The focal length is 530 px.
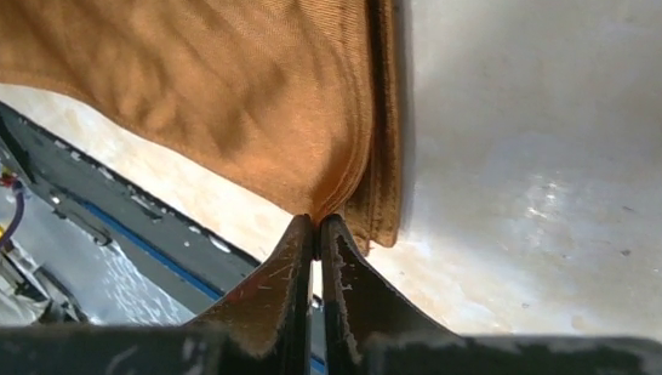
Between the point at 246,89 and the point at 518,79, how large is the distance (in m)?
0.081

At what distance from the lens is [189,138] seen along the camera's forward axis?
192mm

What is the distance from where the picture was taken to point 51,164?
0.369 metres

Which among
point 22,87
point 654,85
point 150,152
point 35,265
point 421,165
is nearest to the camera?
point 654,85

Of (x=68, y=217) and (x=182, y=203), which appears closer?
(x=182, y=203)

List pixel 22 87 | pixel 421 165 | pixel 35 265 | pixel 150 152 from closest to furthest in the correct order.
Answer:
pixel 421 165
pixel 150 152
pixel 22 87
pixel 35 265

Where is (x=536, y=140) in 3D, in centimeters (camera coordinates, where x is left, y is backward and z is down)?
(-4.1, -10.5, -1.0)

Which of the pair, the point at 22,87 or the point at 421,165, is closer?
the point at 421,165

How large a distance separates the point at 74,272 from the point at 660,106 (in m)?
0.667

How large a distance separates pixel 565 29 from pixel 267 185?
0.116 m

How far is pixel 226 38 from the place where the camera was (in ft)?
0.467

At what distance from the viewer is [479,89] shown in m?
0.105

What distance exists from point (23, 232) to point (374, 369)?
77.2 cm

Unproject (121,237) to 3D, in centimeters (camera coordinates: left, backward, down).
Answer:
(14.1, -35.6, 3.3)

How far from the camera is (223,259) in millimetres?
274

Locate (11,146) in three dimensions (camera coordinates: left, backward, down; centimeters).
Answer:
(23.8, -38.8, -3.1)

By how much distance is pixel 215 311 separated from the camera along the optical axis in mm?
83

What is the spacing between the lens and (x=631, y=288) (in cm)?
11.6

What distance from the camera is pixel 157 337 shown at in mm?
33

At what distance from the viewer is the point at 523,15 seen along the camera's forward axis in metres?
0.088

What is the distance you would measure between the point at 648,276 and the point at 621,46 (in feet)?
0.178

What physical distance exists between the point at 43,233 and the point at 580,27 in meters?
0.621
